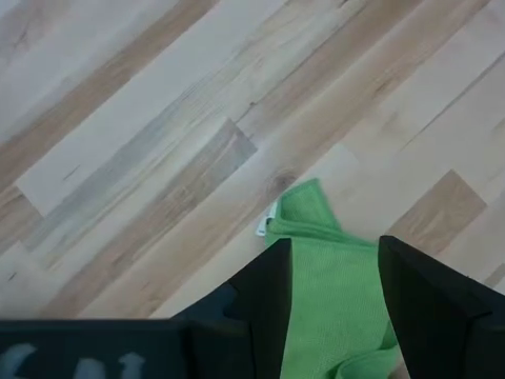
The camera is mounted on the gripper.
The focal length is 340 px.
Operator: How much left-right adjustment before the fingers are lined up with the green towel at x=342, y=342?
Robot: 21 mm right.
Operator: What is the remaining forward travel for the fingers to reach the green towel?
Robot: 115 mm.
Operator: Homework: in the wrist camera image, how far above or below the gripper axis is the green towel?
Robot: 147 mm down.
